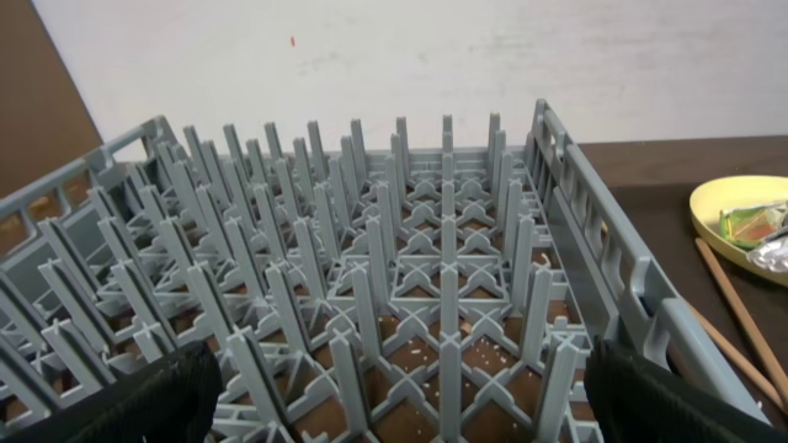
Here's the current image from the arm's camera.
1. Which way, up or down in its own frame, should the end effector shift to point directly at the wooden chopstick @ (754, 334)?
Down.
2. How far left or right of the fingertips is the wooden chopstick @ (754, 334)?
Right by 10in.
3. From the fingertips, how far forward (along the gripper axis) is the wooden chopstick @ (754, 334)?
6in.
